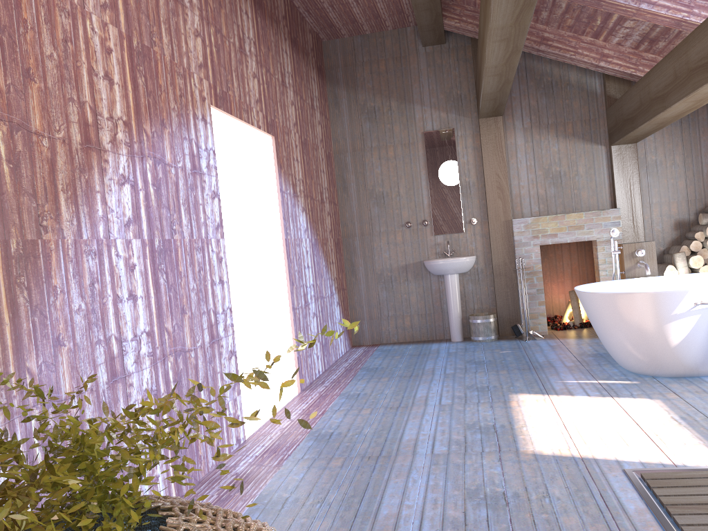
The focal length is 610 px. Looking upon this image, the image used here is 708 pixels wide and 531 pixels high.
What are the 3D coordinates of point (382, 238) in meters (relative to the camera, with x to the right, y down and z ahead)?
(0.34, -0.32, 7.22)

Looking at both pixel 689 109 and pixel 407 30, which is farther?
pixel 407 30

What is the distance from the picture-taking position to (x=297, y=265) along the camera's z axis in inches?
213

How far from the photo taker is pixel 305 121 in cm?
617

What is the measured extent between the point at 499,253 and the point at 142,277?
478 centimetres

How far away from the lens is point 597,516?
2.41 meters

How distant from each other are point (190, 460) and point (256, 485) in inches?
92.1

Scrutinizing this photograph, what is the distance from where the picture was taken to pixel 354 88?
7.21m

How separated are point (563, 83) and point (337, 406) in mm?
4523

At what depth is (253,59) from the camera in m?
4.77

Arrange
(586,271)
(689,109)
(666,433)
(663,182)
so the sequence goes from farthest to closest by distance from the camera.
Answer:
(586,271) > (663,182) > (689,109) > (666,433)

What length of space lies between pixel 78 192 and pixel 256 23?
9.71ft

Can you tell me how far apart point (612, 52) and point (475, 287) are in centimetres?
281

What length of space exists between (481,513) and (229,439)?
68.0 inches

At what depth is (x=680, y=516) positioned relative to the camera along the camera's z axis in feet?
7.62

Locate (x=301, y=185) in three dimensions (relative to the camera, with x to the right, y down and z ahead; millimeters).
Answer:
(-493, -755, 5793)

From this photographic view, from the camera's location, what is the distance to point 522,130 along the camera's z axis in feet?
22.6

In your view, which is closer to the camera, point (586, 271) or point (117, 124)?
point (117, 124)

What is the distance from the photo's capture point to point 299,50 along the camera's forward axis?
6.19 meters

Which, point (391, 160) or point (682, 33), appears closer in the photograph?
point (682, 33)

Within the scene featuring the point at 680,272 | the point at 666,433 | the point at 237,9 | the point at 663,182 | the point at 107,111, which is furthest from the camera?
the point at 663,182

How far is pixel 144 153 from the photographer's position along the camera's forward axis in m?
3.03

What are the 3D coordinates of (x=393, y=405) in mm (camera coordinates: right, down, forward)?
(280, 1003, 4394)
